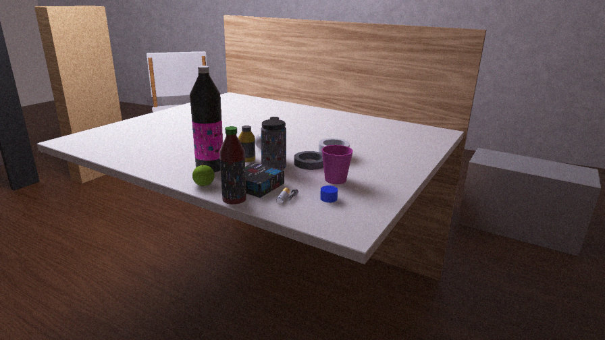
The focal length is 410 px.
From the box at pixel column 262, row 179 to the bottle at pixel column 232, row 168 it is 11.4 cm.
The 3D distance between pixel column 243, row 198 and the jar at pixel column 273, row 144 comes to 22.7 cm.
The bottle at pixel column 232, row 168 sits 103.6 cm from the camera.
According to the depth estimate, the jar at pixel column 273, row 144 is 123.9 cm from the camera.
